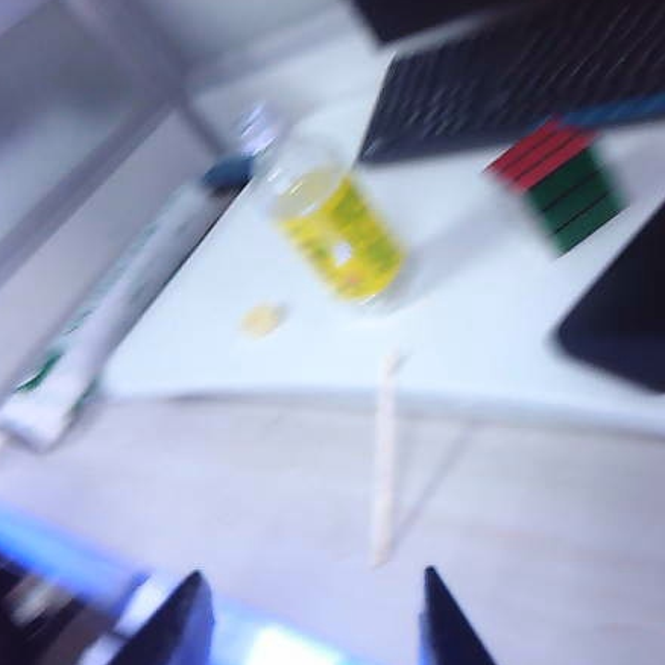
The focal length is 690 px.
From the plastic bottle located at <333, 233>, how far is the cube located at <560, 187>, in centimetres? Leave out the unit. 15.3
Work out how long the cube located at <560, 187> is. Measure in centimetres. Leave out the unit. 7.9
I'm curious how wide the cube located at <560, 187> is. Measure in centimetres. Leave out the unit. 5.4
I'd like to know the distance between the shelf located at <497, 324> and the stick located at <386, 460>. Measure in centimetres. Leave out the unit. 13.4
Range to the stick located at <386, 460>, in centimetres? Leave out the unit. 50.1
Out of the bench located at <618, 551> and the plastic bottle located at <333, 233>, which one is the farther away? plastic bottle
